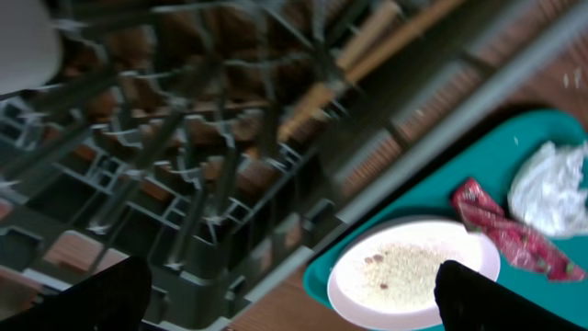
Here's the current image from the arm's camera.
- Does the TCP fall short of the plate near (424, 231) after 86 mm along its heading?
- yes
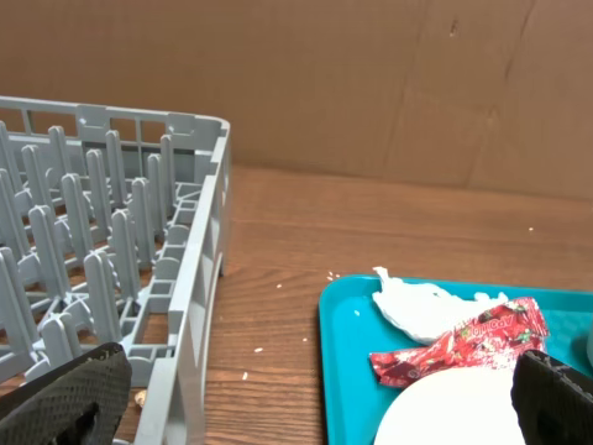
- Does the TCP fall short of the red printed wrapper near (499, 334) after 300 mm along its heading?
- no
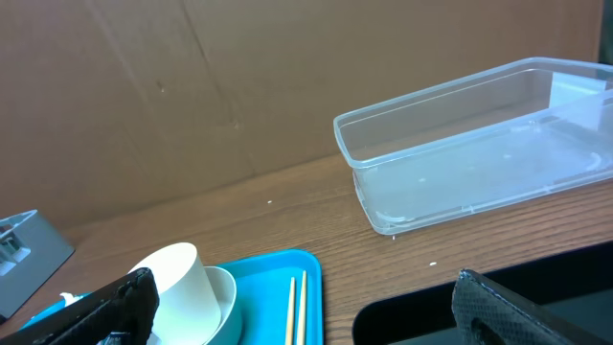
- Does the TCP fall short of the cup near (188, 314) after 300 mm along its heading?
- no
